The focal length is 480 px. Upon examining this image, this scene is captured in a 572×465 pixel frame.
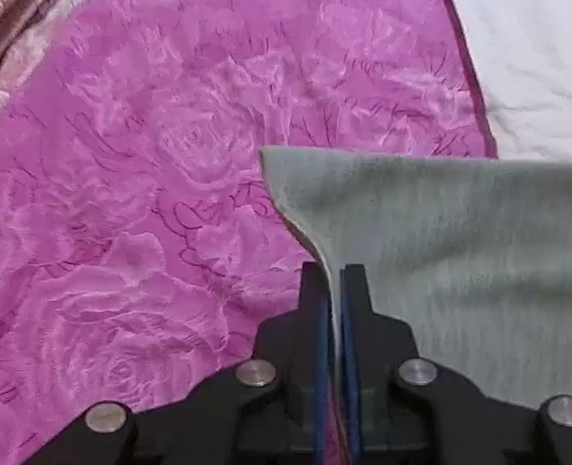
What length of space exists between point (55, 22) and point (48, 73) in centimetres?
10.5

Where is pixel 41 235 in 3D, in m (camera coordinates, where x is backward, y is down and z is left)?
(-0.280, 0.007, 0.156)

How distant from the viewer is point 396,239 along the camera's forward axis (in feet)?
0.481

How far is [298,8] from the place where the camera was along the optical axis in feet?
1.300

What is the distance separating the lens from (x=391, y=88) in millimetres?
328

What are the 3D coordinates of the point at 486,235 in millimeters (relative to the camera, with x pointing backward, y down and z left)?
(-147, 2, -65)

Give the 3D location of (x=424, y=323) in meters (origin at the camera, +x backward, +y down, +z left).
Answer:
(-0.143, 0.029, -0.042)

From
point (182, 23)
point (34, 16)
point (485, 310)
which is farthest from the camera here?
point (34, 16)

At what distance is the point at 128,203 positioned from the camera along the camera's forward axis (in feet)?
0.954

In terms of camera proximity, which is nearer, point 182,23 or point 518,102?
point 518,102

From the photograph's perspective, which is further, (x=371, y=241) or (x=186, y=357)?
(x=186, y=357)

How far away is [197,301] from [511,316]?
0.160 meters

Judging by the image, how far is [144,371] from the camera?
22.8cm

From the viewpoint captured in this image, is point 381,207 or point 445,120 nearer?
point 381,207

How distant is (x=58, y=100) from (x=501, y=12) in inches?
15.61

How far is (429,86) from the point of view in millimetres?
326

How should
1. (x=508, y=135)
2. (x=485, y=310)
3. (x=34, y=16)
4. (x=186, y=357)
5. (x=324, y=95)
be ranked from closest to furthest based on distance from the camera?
1. (x=485, y=310)
2. (x=186, y=357)
3. (x=508, y=135)
4. (x=324, y=95)
5. (x=34, y=16)

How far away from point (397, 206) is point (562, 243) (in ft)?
0.196

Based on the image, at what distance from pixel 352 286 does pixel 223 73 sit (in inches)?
11.49

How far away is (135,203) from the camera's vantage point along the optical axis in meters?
0.291

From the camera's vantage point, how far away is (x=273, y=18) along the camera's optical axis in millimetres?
391

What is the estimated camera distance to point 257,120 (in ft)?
1.058

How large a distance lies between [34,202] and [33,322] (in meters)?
0.092
